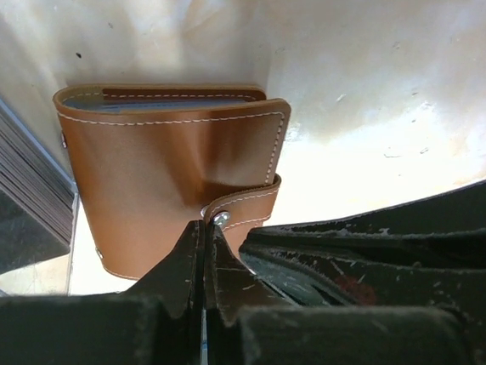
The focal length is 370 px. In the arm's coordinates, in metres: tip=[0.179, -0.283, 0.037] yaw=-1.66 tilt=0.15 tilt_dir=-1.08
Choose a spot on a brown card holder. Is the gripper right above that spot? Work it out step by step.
Brown card holder: pixel (173, 147)
Spot straight below the gripper: (196, 185)
Error right in the picture ≈ -0.010 m
Error up in the picture ≈ 0.040 m
Picture right, in the arm's axes = (cos(yaw), sin(yaw)) = (cos(-1.66), sin(-1.66)) = (-0.089, -0.996)
Picture up, in the arm's axes = (-sin(yaw), cos(yaw)) = (0.996, -0.089)
Move = error right * picture right + error up * picture up = -0.010 * (-0.089, -0.996) + 0.040 * (0.996, -0.089) = (0.041, 0.006) m
New position = tip + move = (0.179, -0.283) + (0.041, 0.006) = (0.220, -0.277) m
Length of the move = sqrt(0.041^2 + 0.006^2) = 0.041 m
Lined up (within 0.02 m)? 0.041 >= 0.02, so no
